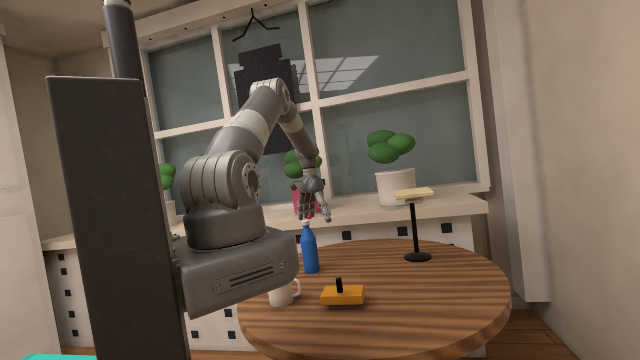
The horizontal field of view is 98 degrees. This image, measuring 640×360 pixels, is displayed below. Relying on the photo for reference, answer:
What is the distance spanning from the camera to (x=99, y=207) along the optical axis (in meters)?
0.357

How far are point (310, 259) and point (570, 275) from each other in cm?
140.4

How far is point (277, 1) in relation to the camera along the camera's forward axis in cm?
212.6

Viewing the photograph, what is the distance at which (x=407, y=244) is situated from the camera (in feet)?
4.540

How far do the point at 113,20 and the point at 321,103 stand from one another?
167.7 centimetres

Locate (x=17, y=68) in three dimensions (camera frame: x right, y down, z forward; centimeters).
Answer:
(-275.8, -101.7, 255.9)

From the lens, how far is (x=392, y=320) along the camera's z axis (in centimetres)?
76.1

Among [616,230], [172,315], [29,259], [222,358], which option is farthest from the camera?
[29,259]

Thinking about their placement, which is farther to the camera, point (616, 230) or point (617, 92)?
point (616, 230)

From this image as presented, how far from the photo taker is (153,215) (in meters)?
0.387

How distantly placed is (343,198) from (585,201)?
1.366 meters

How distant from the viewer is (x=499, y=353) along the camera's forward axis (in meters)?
1.606

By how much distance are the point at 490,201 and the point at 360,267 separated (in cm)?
139.9

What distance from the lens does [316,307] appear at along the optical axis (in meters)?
0.889

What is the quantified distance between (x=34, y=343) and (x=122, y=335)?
8.561 feet

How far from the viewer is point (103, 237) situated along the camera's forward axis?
0.358 meters

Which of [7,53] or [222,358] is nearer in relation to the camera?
[222,358]

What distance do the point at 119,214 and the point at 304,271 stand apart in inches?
36.87

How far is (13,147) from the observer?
2027 mm

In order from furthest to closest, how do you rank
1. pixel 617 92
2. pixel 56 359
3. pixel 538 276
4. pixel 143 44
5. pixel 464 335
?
1. pixel 143 44
2. pixel 538 276
3. pixel 617 92
4. pixel 56 359
5. pixel 464 335

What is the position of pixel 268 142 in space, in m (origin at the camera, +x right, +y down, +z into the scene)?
(-0.410, -0.299, 2.236)

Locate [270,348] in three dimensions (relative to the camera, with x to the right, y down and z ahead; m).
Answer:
(-0.129, 0.439, 0.731)

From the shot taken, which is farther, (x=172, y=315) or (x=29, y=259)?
(x=29, y=259)
